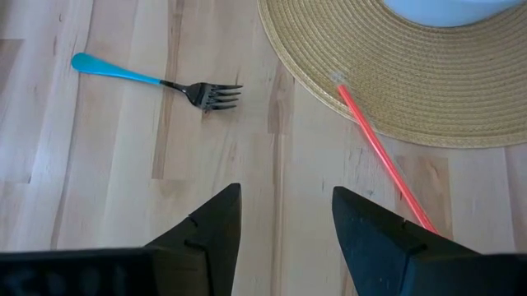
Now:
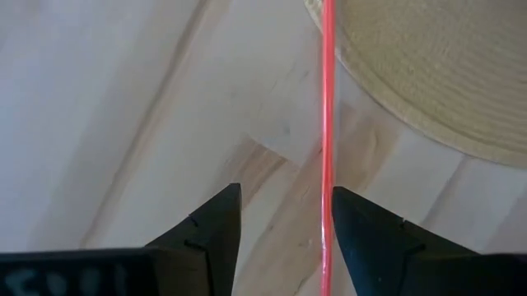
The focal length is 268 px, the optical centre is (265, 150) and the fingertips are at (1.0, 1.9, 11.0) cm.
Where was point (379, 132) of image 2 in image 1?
[433, 163]
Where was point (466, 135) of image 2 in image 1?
[494, 134]
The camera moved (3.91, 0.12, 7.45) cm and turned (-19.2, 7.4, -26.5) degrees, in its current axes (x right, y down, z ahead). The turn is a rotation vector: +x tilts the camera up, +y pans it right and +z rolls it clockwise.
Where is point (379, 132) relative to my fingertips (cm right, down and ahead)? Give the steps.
In image 1: (433, 163)
Lens distortion: small
Corrected for the turn = (433, 163) rotated by (19.2, -7.4, 26.5) degrees = (387, 139)
Parallax in x = 387 − 379 = 8 px, too small to triangulate
Depth ≈ 16.7 cm
Right of the camera = (x − centre x) × depth ÷ focal length = (379 − 265) × 16.7 ÷ 268 = 7.1 cm
Down from the camera = (y − centre y) × depth ÷ focal length = (132 − 150) × 16.7 ÷ 268 = -1.1 cm
From the fingertips = (right, down, depth) − fingertips = (7.1, -1.1, 16.7) − (1.0, 1.9, 11.0) = (6.1, -3.0, 5.7) cm
Would closing now pinch that exact spot? no
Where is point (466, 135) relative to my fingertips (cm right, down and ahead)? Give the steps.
In image 1: (494, 134)
Lens distortion: small
Corrected for the turn = (494, 134) rotated by (19.2, -7.4, 26.5) degrees = (447, 140)
Parallax in x = 447 − 466 = -19 px
Pixels from centre = 447 − 265 = 182 px
Depth = (focal length × move right − pixels from centre × move ahead) ÷ parallax = (268 × 3.91 − 182 × 7.45) ÷ (-19) = (1047.88 − 1355.9) ÷ (-19) = -308.02 ÷ (-19) = 16.2 cm
Right of the camera ≈ 12.3 cm
Down from the camera ≈ -0.9 cm
From the fingertips = (right, down, depth) − fingertips = (12.3, -0.9, 16.2) − (1.0, 1.9, 11.0) = (11.3, -2.8, 5.2) cm
Would closing now pinch that exact spot? no
